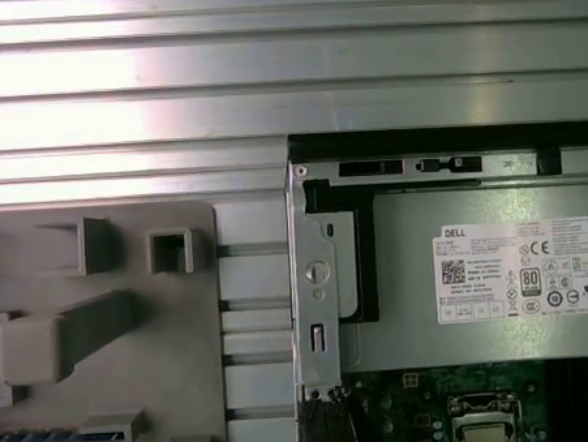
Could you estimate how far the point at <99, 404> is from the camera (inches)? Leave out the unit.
14.4
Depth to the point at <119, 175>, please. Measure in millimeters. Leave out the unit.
378
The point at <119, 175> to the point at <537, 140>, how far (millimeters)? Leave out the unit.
282
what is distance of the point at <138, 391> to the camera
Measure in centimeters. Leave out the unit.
36.7
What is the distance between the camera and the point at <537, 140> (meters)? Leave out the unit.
0.215
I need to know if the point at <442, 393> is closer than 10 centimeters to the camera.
No
